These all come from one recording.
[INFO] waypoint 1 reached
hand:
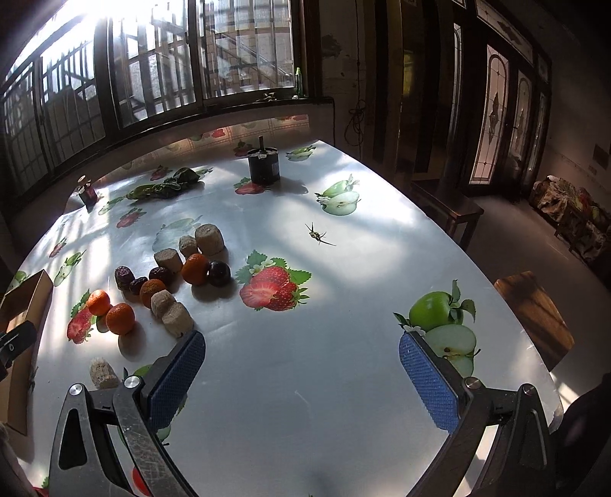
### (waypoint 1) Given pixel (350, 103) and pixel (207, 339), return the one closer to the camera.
Pixel (207, 339) is nearer.

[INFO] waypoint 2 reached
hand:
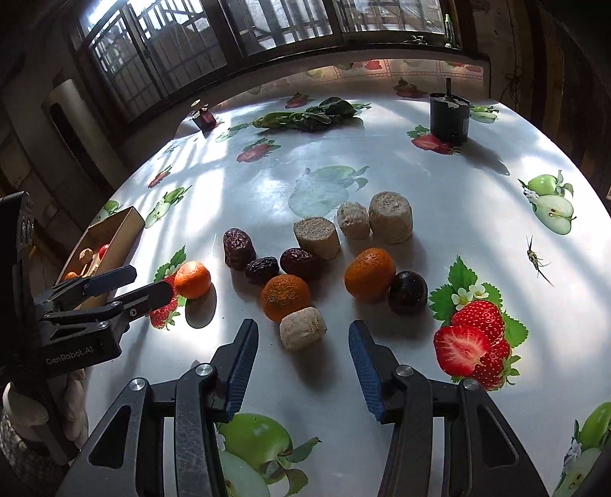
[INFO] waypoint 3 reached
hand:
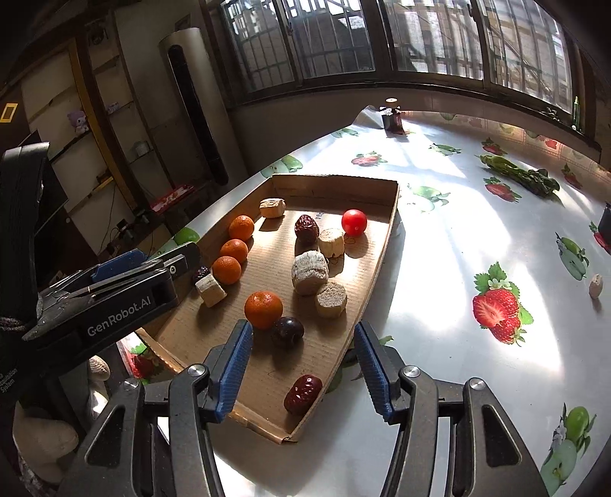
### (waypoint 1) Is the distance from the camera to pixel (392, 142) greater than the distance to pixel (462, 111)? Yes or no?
No

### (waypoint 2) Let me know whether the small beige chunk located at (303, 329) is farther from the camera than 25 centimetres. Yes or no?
No

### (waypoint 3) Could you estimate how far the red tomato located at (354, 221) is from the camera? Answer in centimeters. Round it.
Depth: 25 centimetres.

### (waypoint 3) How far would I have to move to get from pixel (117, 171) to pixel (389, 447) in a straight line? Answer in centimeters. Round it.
About 210 centimetres, straight-line.

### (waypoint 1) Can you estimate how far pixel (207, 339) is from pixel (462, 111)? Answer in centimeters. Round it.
Roughly 230 centimetres in a straight line.

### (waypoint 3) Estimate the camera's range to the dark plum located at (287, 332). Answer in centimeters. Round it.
I'd say 18 centimetres.

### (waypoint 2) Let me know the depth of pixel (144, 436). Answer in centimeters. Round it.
Roughly 4 centimetres.

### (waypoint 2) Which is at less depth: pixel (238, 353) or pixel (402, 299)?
Looks like pixel (238, 353).

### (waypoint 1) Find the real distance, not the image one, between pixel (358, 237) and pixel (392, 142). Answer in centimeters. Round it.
It comes to 116 centimetres.

